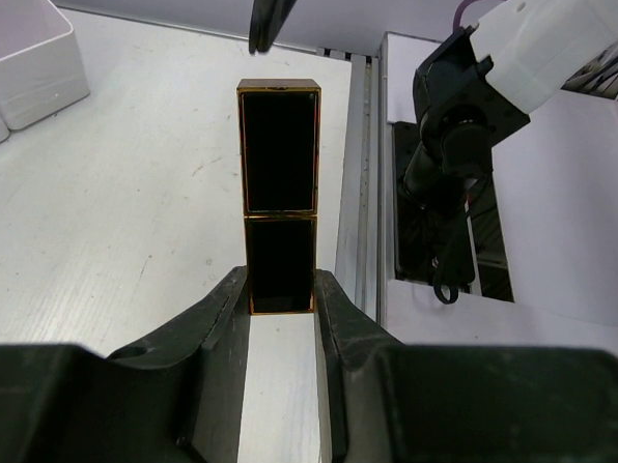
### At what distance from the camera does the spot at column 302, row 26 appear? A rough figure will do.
about 0.57 m

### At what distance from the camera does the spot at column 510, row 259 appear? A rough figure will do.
about 0.40 m

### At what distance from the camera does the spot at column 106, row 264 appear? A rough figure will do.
about 0.32 m

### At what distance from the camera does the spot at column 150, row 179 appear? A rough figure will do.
about 0.38 m

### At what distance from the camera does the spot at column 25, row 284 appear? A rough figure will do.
about 0.30 m

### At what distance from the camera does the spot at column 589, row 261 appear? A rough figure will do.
about 0.41 m

